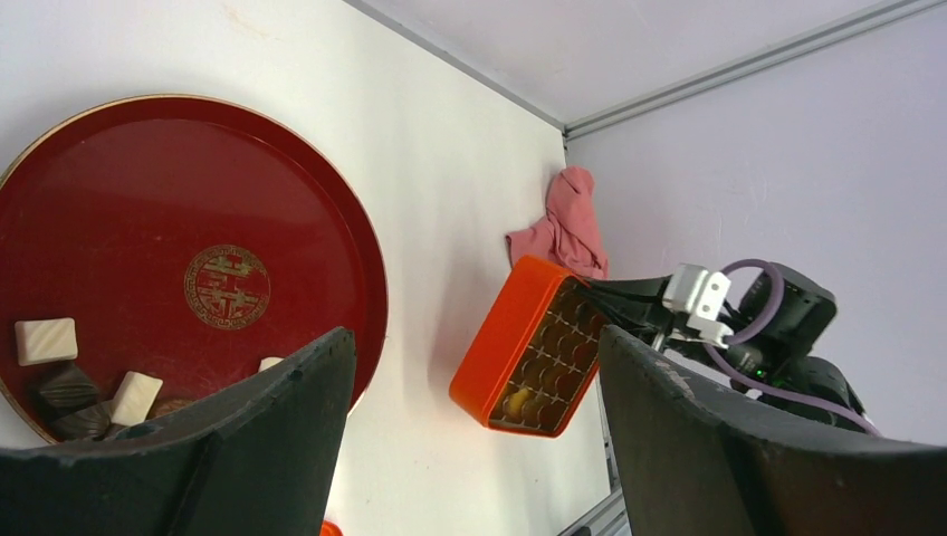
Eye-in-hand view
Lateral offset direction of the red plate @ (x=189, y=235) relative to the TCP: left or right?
left
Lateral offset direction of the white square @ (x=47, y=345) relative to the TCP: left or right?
left
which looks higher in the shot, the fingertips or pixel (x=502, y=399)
the fingertips
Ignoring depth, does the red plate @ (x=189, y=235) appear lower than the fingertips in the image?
no
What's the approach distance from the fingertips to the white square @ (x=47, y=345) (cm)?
around 6.8 cm
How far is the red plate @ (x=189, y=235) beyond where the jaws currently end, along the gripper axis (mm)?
around 180 mm
